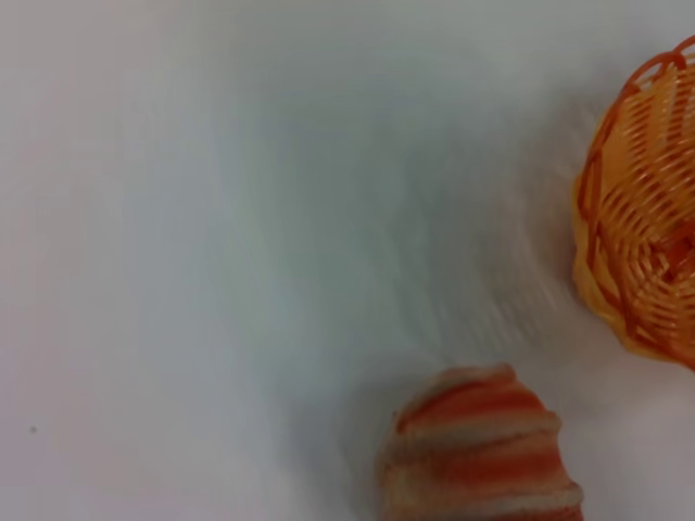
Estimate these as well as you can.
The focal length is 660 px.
Is the spot at (498, 145) in excess of 20 cm from the lens? Reply YES or NO. YES.
For this image, determine the depth of the spot at (232, 468). Measure in centimetres. 25.6 cm.
Hey, which is nearer the camera, the spot at (211, 18) or the spot at (659, 39)? The spot at (211, 18).
What distance is the spot at (223, 212) from the camera at? Measure in centimetres. 27.8 cm.
